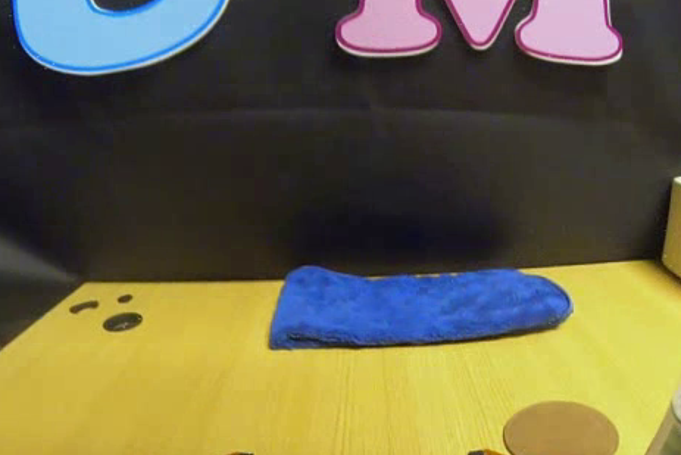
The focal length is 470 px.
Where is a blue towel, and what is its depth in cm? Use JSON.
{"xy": [339, 308], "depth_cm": 56.5}
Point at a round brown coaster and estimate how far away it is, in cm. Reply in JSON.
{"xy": [561, 433], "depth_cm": 32.8}
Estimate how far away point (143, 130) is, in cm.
53.4
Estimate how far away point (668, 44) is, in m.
0.477
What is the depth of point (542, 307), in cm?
49.8
